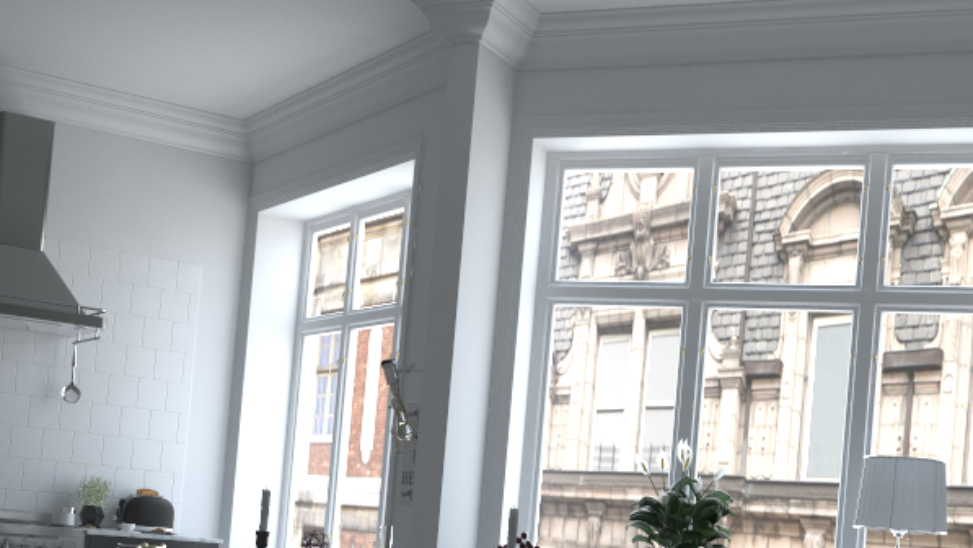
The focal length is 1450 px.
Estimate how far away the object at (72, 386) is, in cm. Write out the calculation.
Endpoints: (74, 340), (74, 403)
Actual size ~ 33.2 cm
Size in the image = 403 - 340 = 63 px
Depth = focal length * actual size / size in the image = 1450 * 33.2 / 63 = 764.1 cm
